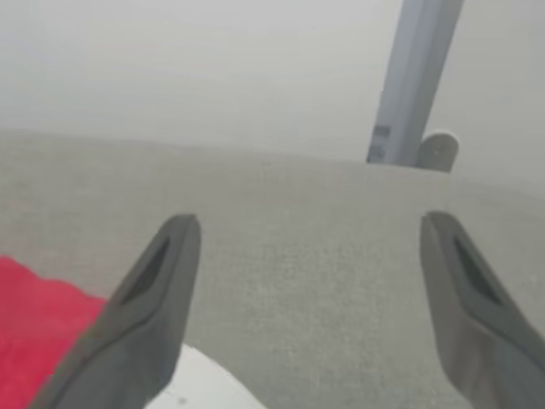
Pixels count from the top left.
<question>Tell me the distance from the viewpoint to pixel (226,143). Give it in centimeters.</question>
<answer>Its depth is about 56.0 cm.</answer>
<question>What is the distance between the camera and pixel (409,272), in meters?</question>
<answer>The camera is 0.301 m from pixel (409,272).</answer>
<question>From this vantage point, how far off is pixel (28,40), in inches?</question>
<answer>I'd estimate 18.8 in.</answer>
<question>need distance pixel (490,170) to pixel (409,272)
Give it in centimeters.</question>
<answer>Approximately 38.9 cm.</answer>
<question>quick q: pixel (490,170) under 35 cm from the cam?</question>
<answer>No</answer>
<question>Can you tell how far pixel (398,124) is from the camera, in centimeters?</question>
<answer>About 58.6 cm.</answer>
